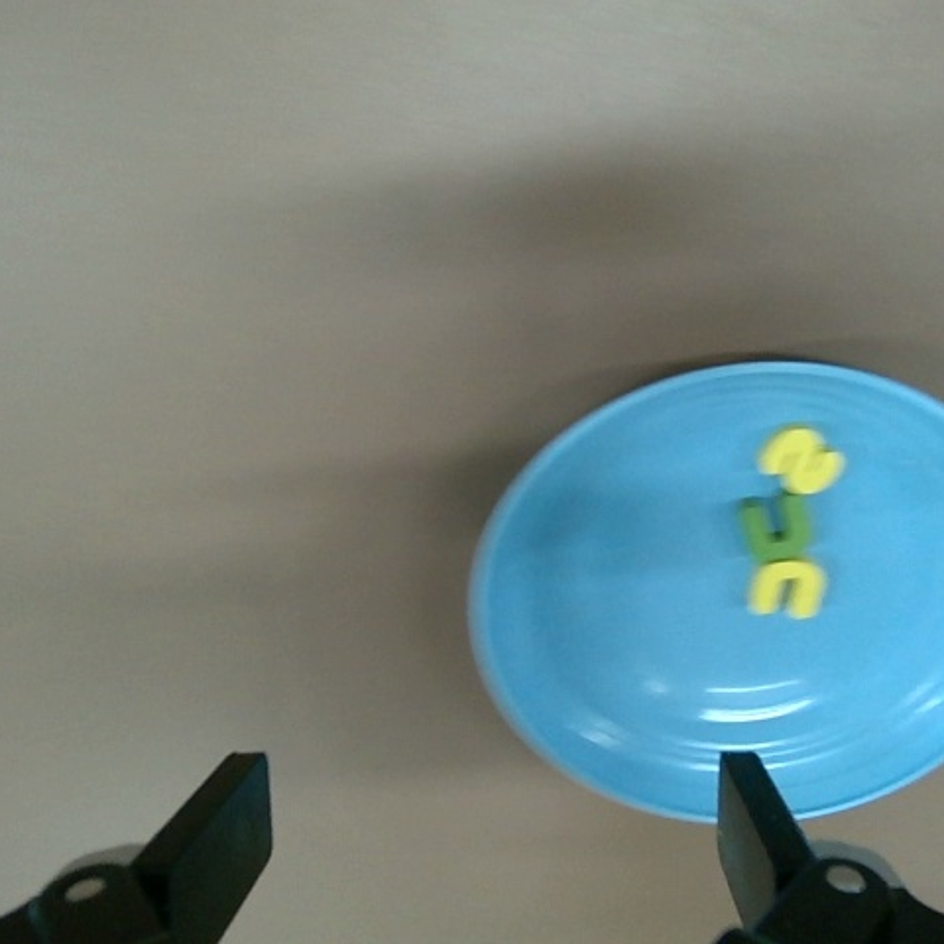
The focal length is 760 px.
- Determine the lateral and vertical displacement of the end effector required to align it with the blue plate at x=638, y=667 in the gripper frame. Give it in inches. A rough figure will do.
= right: 2 / down: 1
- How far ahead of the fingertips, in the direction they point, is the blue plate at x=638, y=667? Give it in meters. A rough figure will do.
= 0.13
